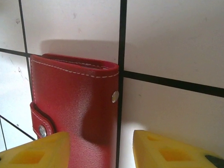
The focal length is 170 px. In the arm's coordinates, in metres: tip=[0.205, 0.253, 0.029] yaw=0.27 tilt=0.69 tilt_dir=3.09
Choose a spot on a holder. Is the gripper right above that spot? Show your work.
Holder: at (76, 106)
Spot straight below the gripper: (101, 139)
Offset right in the picture ~ -0.015 m
Offset up in the picture ~ 0.018 m
Picture right, in the arm's axes = (cos(yaw), sin(yaw)) = (cos(0.27), sin(0.27)) = (0.964, 0.267)
Picture up, in the arm's axes = (-sin(yaw), cos(yaw)) = (-0.267, 0.964)
Move = offset right * picture right + offset up * picture up = -0.015 * (0.964, 0.267) + 0.018 * (-0.267, 0.964) = (-0.019, 0.013) m
Goal = tip + move = (0.205, 0.253) + (-0.019, 0.013) = (0.186, 0.266) m
Distance to move = sqrt((-0.019)**2 + 0.013**2) = 0.023 m
Lined up (within 0.02 m)? 0.023 >= 0.02, so no
